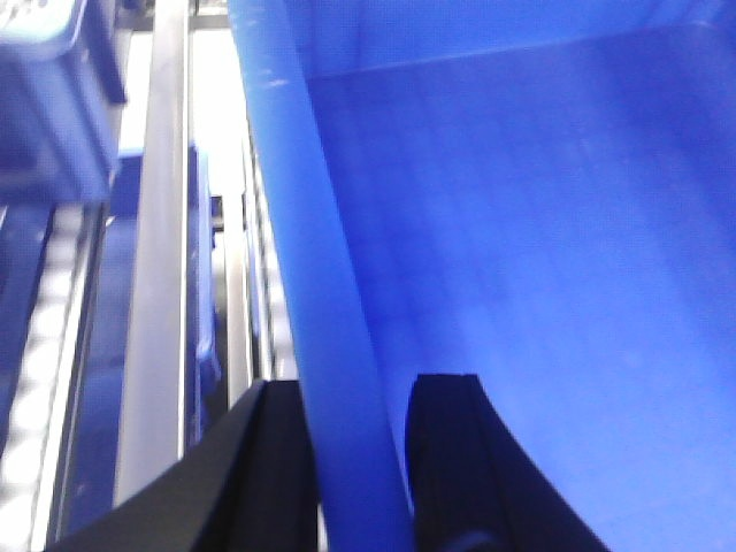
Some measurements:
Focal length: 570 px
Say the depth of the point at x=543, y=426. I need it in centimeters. 25.8
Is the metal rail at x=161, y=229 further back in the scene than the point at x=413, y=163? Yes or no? yes
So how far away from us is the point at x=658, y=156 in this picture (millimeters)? 327
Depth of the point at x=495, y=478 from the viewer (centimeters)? 8.1
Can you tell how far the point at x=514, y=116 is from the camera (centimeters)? 32.4
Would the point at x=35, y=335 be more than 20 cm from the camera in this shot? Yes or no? yes
